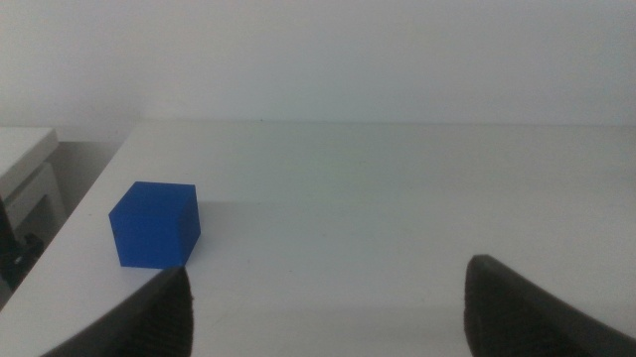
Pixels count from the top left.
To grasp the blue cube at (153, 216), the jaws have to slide left.
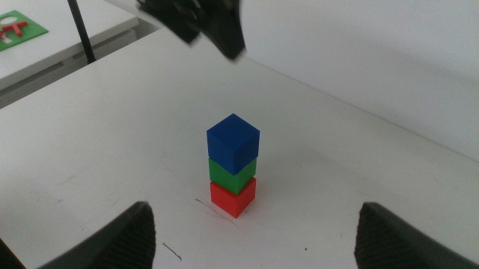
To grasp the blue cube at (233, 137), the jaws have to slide left.
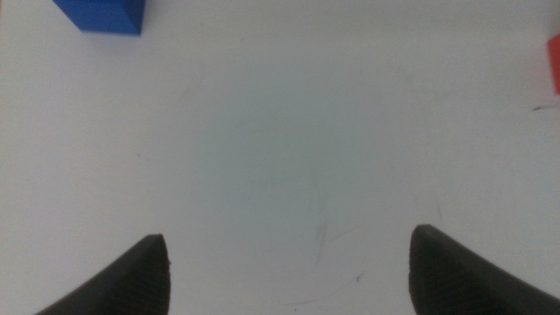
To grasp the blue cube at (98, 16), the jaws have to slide left.
